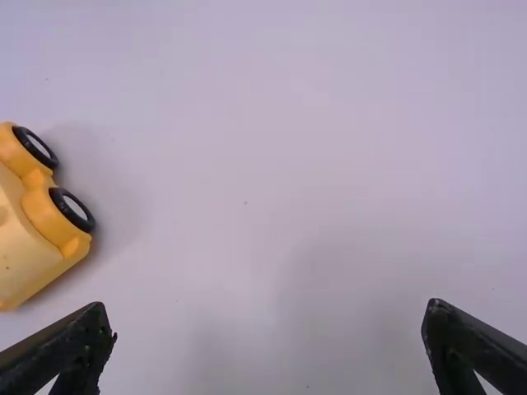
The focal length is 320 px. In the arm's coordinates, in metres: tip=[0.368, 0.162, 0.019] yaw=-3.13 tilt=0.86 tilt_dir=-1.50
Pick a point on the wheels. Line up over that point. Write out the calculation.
Wheels: at (72, 211)
Spot straight below the gripper: (276, 326)
Error right in the image ≈ -0.095 m
Error up in the image ≈ 0.051 m
Image right, in the arm's axes = (cos(yaw), sin(yaw)) = (cos(-3.13), sin(-3.13)) = (-1.000, -0.012)
Image up, in the arm's axes = (-sin(yaw), cos(yaw)) = (0.012, -1.000)
Move = error right * image right + error up * image up = -0.095 * (-1.000, -0.012) + 0.051 * (0.012, -1.000) = (0.096, -0.050) m
Target = tip + move = (0.368, 0.162) + (0.096, -0.050) = (0.464, 0.112) m
Length of the move = sqrt(0.096^2 + (-0.050)^2) = 0.108 m
Lined up already (within 0.02 m)? 0.108 >= 0.02, so no
